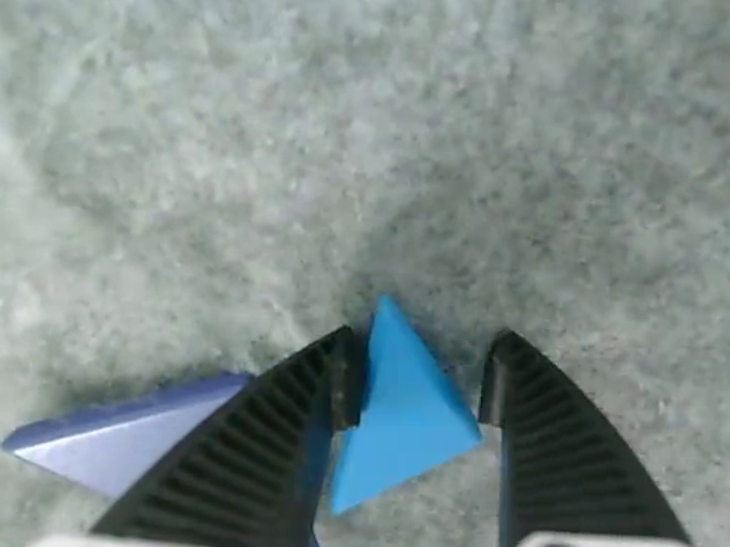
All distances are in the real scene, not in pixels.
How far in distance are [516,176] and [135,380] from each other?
7.9 cm

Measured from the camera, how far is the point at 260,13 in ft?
0.295

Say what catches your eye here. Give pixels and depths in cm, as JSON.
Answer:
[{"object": "light blue triangle", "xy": [398, 414], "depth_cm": 11.9}]

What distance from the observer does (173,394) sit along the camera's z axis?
12.2 centimetres

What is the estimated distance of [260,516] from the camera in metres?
0.087

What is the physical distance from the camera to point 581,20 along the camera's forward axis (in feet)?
0.285

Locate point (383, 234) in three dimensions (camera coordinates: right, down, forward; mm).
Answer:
(3, -6, 105)

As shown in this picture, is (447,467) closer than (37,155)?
No

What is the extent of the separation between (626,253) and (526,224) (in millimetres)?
17

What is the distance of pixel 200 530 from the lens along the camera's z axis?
0.275ft

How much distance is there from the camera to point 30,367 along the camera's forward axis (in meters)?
0.123

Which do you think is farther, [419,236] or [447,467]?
[447,467]

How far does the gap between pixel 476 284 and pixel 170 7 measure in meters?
0.063

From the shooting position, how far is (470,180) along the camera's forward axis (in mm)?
99

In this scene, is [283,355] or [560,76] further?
[283,355]

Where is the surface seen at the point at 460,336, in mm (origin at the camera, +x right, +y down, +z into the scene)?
(17, 11, 114)

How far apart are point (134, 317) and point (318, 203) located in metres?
0.040

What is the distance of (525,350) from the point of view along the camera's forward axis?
11.2 centimetres
